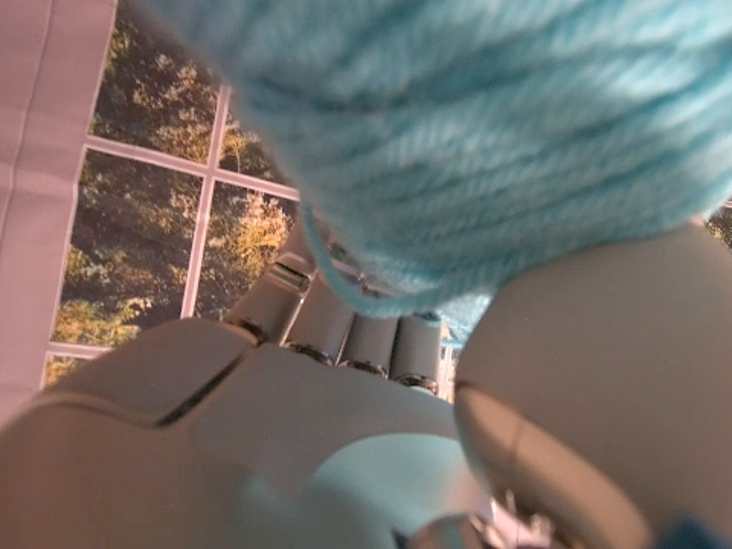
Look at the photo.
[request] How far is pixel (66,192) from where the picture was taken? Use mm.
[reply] 386 mm
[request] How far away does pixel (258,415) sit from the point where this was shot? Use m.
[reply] 0.066 m
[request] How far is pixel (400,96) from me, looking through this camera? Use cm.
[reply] 6.1 cm
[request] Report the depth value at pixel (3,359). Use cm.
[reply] 37.8 cm
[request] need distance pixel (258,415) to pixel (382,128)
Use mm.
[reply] 55 mm
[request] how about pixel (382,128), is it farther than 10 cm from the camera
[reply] no
